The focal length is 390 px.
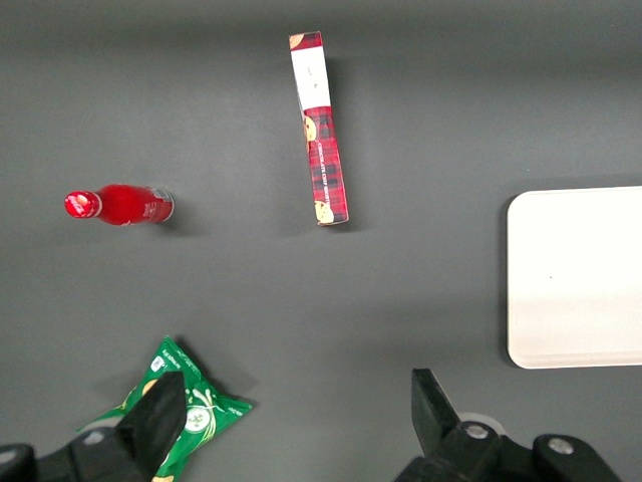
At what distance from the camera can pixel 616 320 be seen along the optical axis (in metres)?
0.59

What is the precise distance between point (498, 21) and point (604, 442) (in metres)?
0.65

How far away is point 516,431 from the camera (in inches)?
23.88

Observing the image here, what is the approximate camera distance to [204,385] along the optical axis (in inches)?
22.40

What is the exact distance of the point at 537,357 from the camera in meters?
0.59

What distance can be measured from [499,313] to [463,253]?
0.11m

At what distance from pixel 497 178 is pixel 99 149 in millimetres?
576

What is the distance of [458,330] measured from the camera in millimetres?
590

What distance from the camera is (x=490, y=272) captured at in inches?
22.85

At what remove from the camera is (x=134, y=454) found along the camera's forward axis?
0.360 ft

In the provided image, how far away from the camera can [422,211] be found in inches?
22.31

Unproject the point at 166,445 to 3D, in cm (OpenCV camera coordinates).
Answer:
(-5.4, 6.8, 13.1)

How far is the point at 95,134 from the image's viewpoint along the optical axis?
557 millimetres

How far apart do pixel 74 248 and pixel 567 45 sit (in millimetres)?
768

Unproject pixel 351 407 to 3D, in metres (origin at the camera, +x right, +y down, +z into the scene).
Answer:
(0.043, 0.250, 0.604)

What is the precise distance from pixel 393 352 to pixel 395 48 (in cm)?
44.3

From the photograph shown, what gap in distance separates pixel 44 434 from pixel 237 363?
12.98 inches

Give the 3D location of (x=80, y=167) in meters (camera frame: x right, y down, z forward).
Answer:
(-0.354, -0.115, 0.562)
